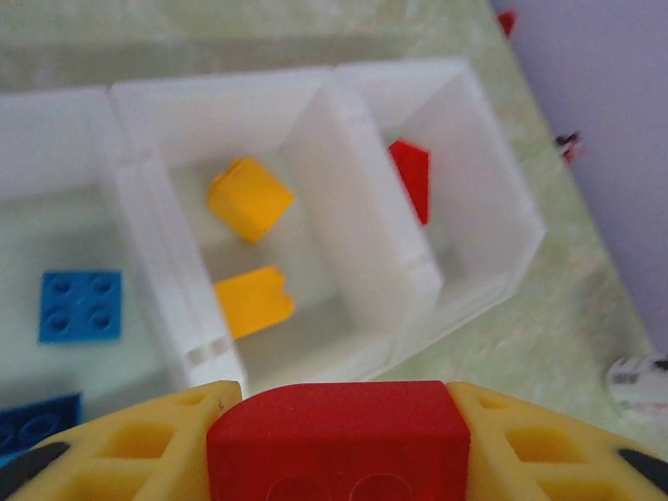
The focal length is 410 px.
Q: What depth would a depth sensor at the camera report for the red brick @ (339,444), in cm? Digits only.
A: 6.8
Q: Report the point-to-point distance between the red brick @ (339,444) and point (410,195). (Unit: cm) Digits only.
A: 26.3
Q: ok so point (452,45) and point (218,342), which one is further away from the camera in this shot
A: point (452,45)
